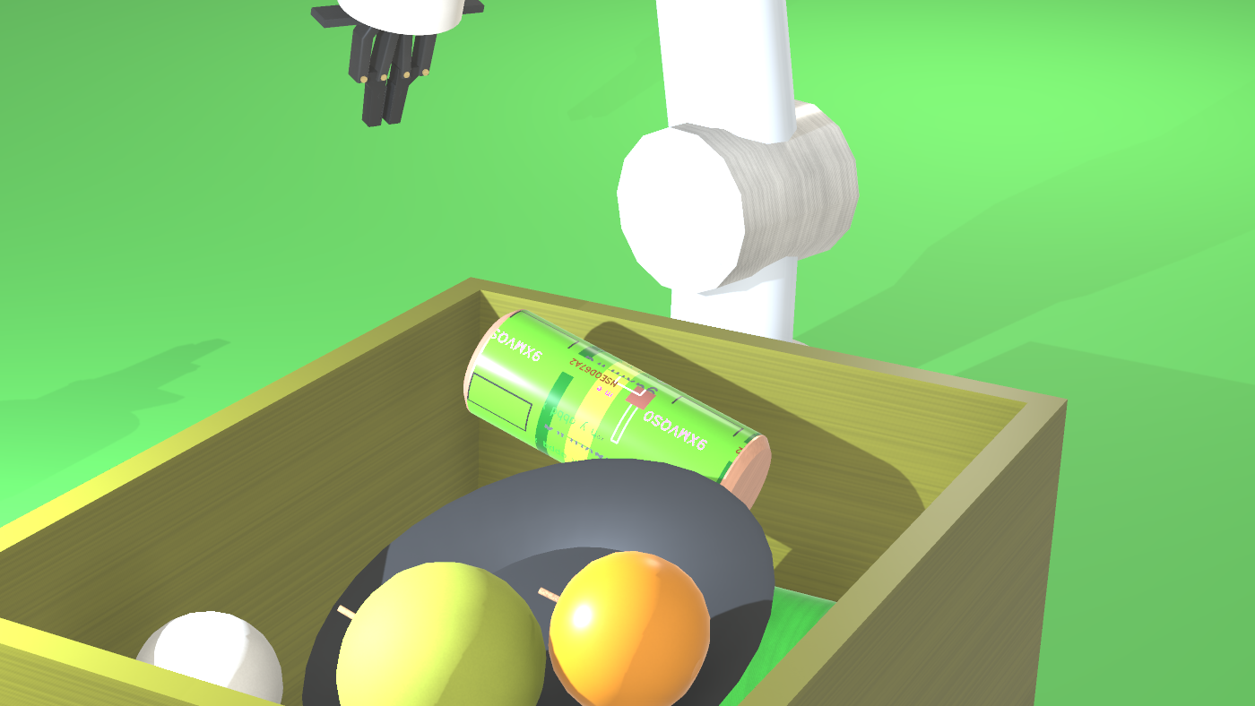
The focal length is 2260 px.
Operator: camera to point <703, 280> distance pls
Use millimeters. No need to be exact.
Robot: 1306 millimetres.
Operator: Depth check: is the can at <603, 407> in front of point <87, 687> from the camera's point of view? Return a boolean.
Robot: False
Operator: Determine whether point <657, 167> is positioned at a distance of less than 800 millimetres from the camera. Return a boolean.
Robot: False
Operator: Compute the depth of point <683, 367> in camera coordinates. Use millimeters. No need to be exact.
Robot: 1044 millimetres.
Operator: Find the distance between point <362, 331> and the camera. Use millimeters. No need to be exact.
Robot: 1510 millimetres.
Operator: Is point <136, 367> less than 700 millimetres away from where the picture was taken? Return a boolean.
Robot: False
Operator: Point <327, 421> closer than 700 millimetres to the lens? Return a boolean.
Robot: False
